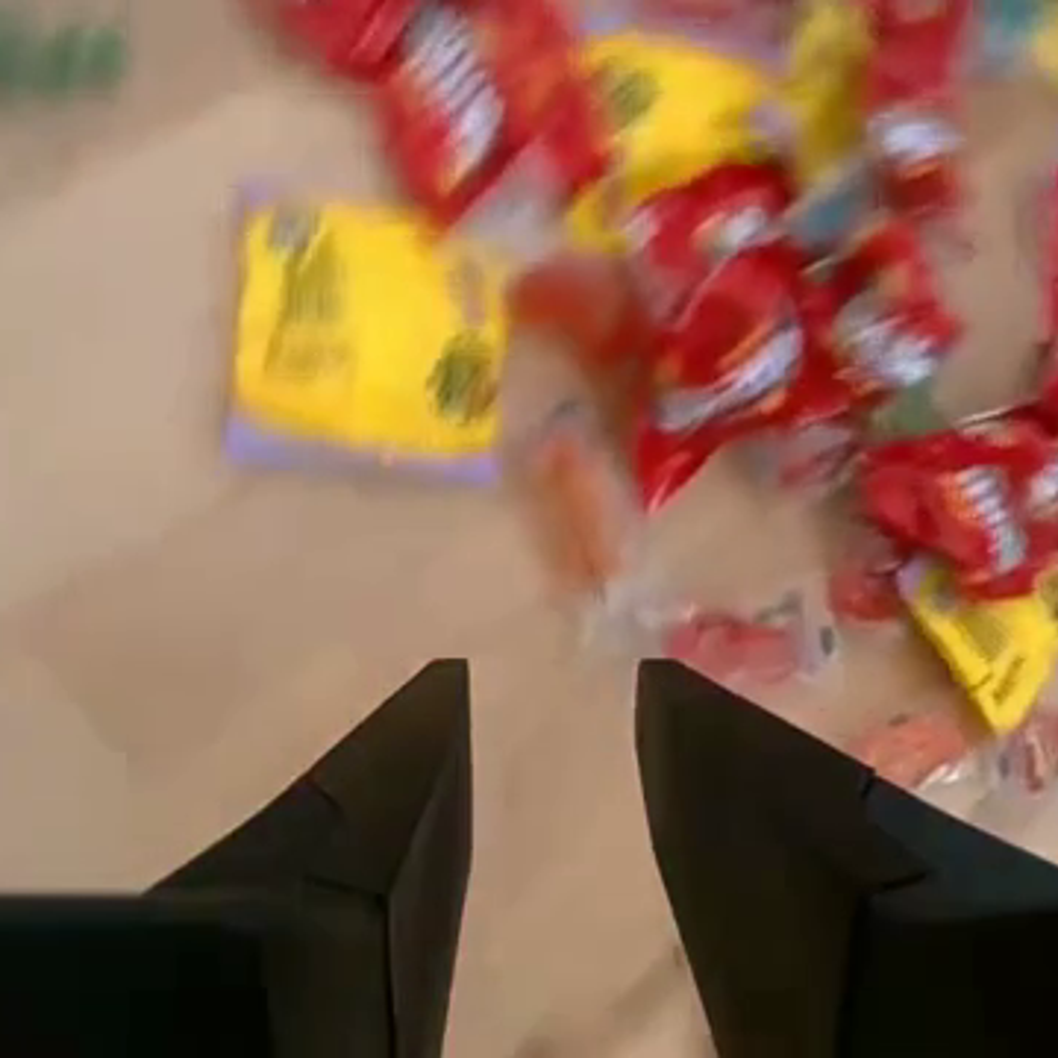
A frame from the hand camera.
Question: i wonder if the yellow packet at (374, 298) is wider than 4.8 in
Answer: nope

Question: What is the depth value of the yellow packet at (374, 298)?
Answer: ~26.4 cm

